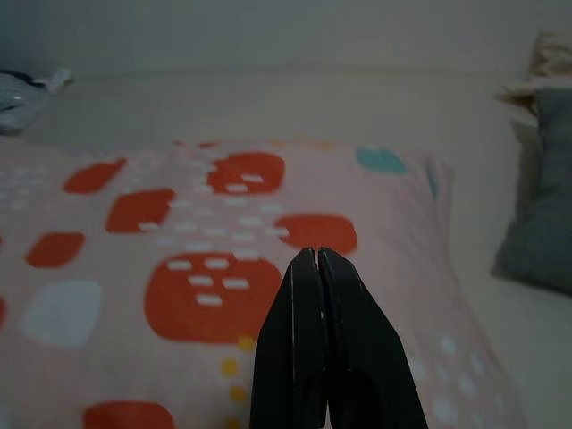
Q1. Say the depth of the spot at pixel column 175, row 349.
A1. 22.8 cm.

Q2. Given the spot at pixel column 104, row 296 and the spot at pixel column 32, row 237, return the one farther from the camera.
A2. The spot at pixel column 32, row 237.

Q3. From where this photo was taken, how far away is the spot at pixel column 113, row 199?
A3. 33.1 cm.

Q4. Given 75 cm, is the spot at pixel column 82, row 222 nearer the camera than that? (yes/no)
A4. Yes.

